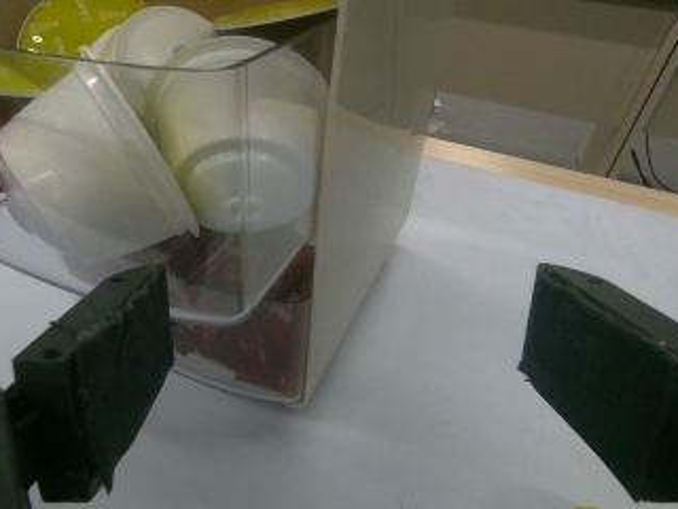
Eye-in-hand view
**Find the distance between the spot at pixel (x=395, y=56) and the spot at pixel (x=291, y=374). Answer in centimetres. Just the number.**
11.7

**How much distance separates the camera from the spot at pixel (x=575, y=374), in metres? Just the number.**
0.085

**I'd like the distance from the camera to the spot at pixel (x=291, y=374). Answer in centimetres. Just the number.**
17.5

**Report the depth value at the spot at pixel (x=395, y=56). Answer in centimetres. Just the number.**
14.7

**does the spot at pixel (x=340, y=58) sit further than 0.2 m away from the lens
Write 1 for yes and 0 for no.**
0

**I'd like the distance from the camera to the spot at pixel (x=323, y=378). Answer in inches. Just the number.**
8.8

